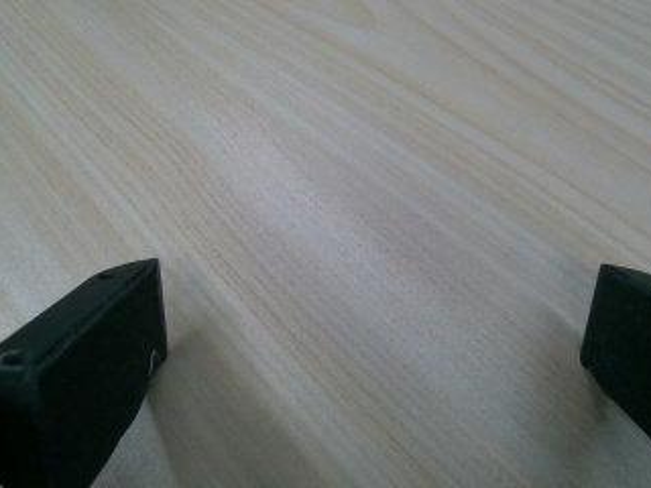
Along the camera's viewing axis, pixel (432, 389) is 4 inches out.
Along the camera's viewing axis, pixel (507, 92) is 5 inches out.
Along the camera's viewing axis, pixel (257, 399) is 4 inches out.
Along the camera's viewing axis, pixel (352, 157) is 5 inches out.
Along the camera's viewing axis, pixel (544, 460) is 3 inches out.
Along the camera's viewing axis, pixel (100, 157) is 5 inches out.
